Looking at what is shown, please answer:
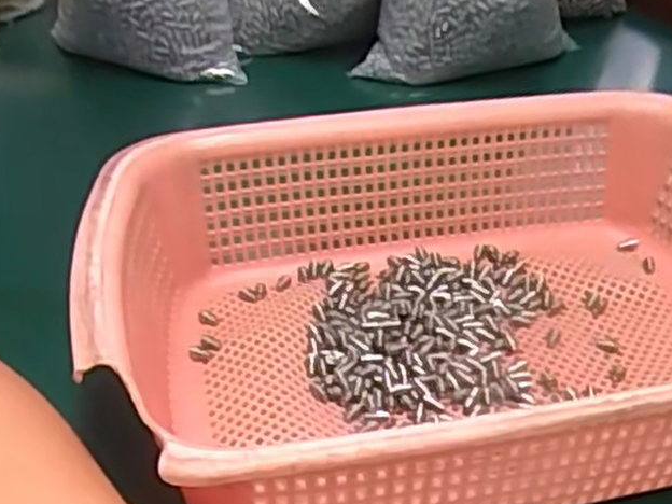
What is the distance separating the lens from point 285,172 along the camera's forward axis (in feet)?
1.372

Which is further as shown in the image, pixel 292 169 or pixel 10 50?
pixel 10 50

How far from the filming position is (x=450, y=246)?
44.0cm

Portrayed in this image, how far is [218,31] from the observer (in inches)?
26.18

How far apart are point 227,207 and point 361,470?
0.636 feet

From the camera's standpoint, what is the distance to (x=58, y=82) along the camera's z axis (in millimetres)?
762

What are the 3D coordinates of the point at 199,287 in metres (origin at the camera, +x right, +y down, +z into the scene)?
(-0.065, 0.017, 0.417)

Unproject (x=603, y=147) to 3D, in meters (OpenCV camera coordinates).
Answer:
(0.137, -0.053, 0.437)

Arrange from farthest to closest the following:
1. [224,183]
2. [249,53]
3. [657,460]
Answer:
[249,53] → [224,183] → [657,460]

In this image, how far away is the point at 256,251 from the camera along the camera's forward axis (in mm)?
431

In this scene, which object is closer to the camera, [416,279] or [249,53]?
[416,279]

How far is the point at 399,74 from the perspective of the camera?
2.120 feet

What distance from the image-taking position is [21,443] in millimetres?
264

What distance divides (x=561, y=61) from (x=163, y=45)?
0.306 meters

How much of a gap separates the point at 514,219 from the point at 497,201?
0.014 metres

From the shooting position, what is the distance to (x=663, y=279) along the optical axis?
41.7 cm

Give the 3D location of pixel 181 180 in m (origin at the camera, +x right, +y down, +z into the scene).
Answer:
(-0.071, -0.033, 0.404)

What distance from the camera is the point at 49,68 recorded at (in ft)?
2.516

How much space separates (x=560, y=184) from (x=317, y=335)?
15.8 cm

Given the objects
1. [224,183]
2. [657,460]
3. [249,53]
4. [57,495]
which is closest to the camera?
[57,495]

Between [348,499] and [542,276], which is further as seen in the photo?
[542,276]

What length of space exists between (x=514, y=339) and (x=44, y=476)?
214 mm

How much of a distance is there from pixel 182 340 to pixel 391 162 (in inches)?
5.27
